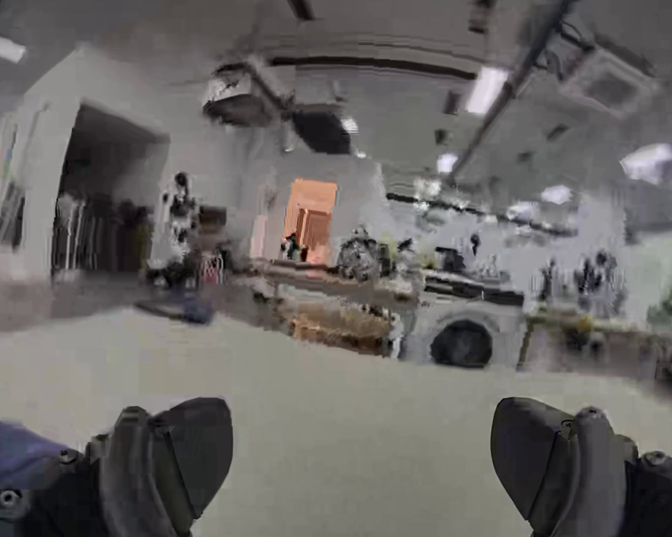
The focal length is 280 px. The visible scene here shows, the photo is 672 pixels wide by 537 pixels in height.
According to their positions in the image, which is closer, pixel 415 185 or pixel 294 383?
pixel 294 383

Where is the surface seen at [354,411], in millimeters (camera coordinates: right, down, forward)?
(38, 316, 564)

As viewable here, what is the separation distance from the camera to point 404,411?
1.927ft

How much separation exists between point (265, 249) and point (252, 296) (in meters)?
2.902

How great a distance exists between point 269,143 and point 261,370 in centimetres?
623.0

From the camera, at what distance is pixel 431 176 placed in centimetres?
760.2

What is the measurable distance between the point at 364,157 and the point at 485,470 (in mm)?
6706

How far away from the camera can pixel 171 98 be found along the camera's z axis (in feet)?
12.394

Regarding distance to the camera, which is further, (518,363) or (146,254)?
(146,254)

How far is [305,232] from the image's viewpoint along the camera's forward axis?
6.811m

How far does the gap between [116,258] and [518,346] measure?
17.078ft

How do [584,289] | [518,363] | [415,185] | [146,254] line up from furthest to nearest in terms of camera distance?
[415,185] → [146,254] → [584,289] → [518,363]

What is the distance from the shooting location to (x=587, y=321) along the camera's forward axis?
3.986 feet

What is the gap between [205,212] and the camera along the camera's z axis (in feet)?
16.205

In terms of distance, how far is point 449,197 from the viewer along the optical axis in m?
7.489

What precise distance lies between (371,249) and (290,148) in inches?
234.72

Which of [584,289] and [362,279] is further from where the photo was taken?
[584,289]

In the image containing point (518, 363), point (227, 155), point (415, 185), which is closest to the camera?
point (518, 363)

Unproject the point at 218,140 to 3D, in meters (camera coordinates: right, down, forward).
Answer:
(-2.567, -2.743, 5.342)

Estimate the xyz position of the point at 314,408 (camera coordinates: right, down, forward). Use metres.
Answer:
(-0.051, 0.299, 0.550)

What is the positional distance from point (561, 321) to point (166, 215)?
417.8cm

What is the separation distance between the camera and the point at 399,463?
1.321 ft

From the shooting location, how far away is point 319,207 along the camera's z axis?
667.4 centimetres
